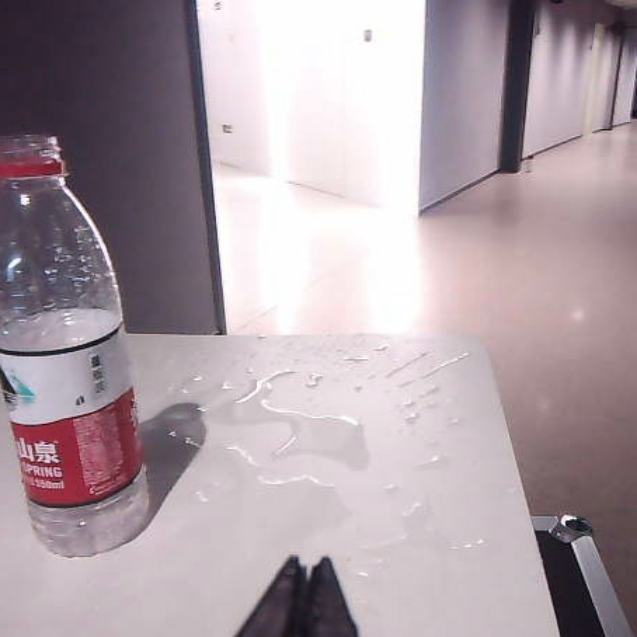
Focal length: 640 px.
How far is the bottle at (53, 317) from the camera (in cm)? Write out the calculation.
True size ≈ 22.9 cm
Edges: (25, 134), (90, 555)
Apparent size = √((90 - 25)² + (555 - 134)²) = 426 px
Depth = focal length · true size / apparent size = 640 · 22.9 / 426 = 34.4 cm
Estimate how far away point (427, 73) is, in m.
4.836
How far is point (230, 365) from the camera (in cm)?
62.1
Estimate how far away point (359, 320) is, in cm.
298.9
